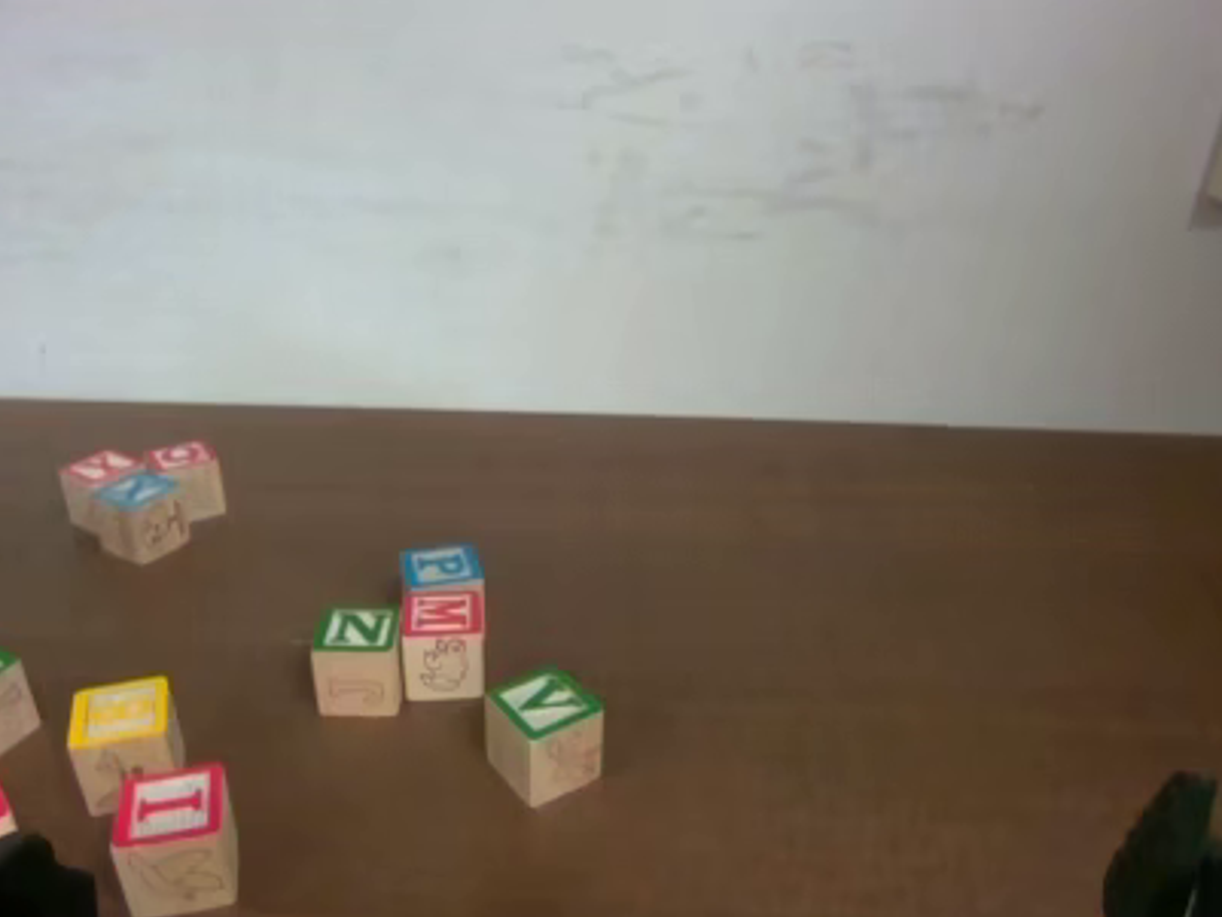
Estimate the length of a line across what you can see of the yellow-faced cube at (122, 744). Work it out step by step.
Real span ~ 3.3 cm
Edge pixels: (72, 756), (177, 733)
Span in the image = sqrt((177 - 72)**2 + (756 - 733)**2) = 107 px
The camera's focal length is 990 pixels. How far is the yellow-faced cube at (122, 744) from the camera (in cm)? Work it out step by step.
Depth = focal length * real span / span in the image = 990 * 3.3 / 107 = 30.5 cm
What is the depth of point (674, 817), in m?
0.330
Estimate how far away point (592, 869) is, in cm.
31.0
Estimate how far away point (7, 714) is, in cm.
35.2
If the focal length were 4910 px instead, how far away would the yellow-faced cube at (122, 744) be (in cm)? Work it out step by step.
Depth = focal length * real span / span in the image = 4910 * 3.3 / 107 = 151.4 cm
